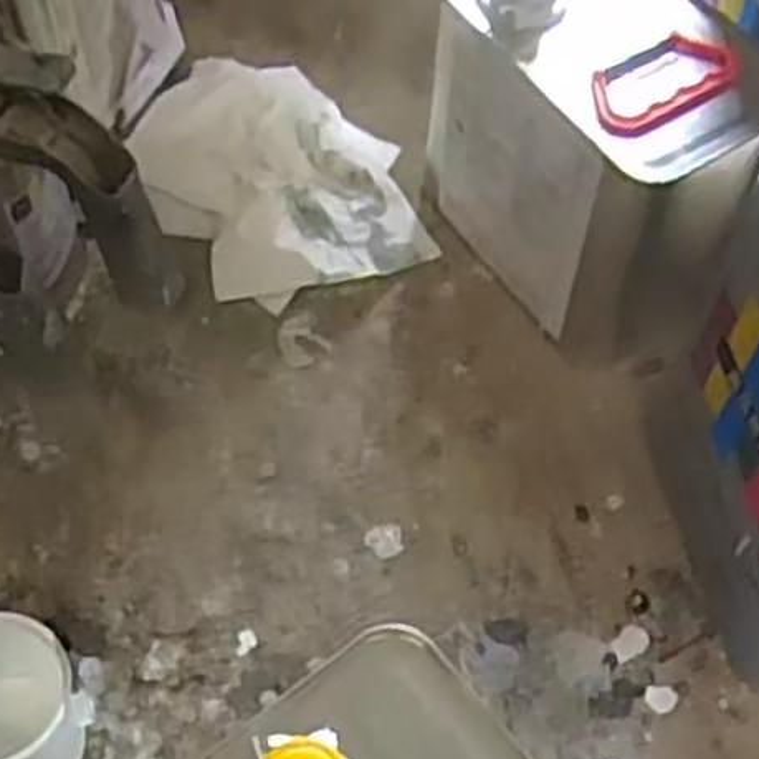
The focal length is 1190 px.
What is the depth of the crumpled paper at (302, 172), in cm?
72.5
